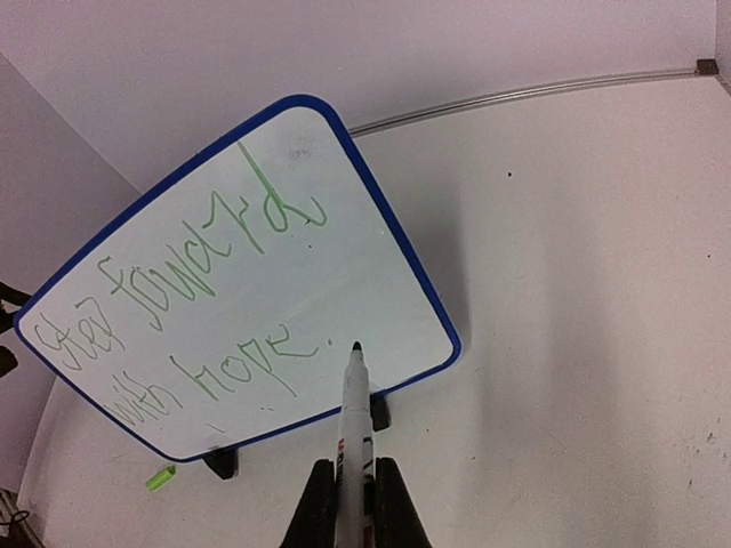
Ranking point (109,435) and point (286,436) by depth, the farther comes out as point (109,435).
From the look of it, point (599,210) is 30.0 cm from the camera.
The camera is separated from point (119,443) by 41.7 cm.
The camera depth at point (450,265) is 34.5 cm.
Relative to the camera, point (308,22) sits at a depth of 46.2 cm.
From the lens, point (603,115) is about 35.4 cm away.
